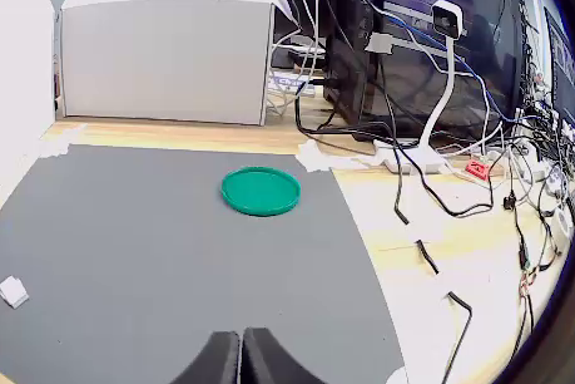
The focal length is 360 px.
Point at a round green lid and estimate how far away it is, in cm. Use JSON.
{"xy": [256, 191], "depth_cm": 38.8}
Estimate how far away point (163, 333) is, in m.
0.211
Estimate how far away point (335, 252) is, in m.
0.302
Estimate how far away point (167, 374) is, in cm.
17.6
